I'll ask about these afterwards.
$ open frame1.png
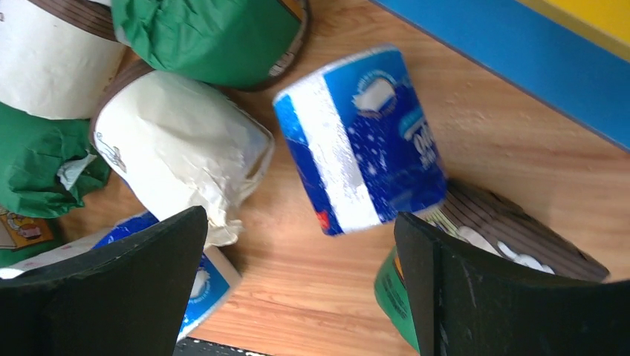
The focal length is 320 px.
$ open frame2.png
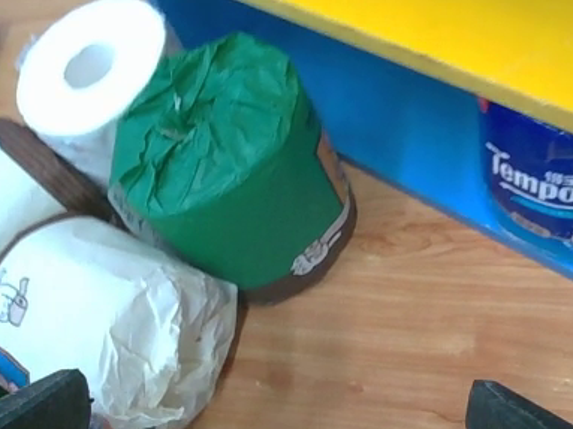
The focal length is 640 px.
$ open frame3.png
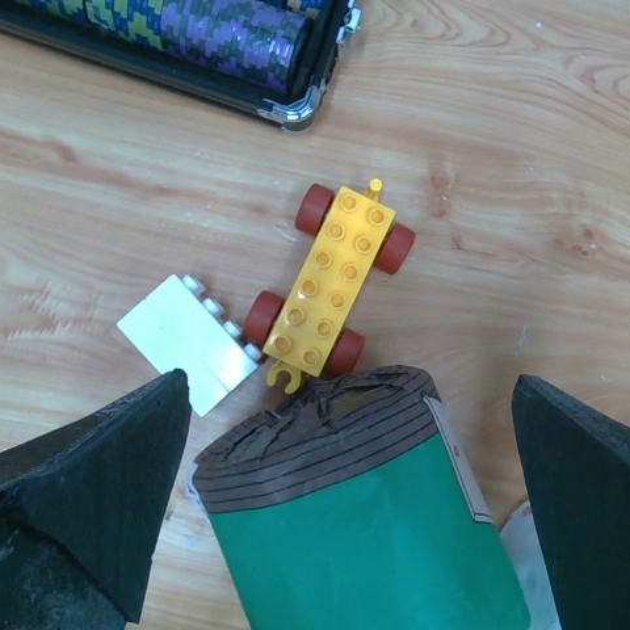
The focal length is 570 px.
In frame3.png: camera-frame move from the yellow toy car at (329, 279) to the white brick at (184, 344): 7.2 centimetres to the left, 3.3 centimetres down and 0.9 centimetres back
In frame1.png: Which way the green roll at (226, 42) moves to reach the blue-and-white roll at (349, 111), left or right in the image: right.
